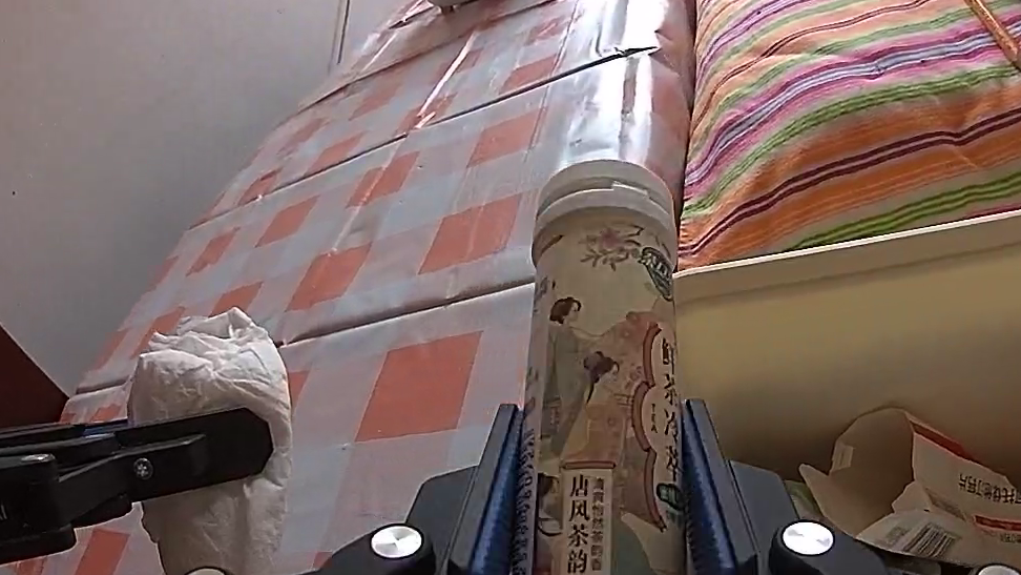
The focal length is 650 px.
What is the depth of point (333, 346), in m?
0.34
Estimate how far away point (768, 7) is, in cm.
44.6
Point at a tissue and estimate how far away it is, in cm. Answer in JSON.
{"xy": [211, 384], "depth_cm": 14.6}
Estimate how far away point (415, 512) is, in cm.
8.9
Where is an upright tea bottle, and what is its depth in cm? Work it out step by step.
Position in the image: (606, 447)
Opposite edges: (526, 417), (680, 427)
Apparent size = sqrt((680 - 526)^2 + (427 - 417)^2) = 154 px
Actual size ≈ 2.6 cm
Depth = focal length * actual size / apparent size = 650 * 2.6 / 154 = 11.0 cm
